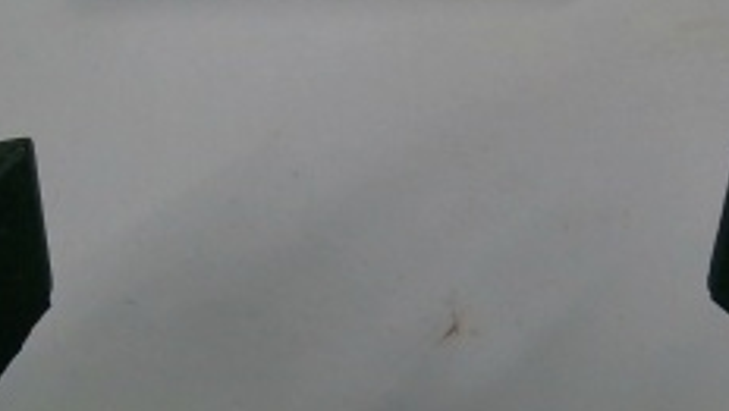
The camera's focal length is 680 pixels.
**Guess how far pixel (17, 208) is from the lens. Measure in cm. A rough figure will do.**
8cm

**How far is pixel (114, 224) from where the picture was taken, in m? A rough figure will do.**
0.17m

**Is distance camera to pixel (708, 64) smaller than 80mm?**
no

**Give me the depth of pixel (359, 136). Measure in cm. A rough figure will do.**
18cm

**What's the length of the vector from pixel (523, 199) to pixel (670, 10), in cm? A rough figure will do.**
8cm

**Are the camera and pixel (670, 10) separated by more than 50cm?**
no

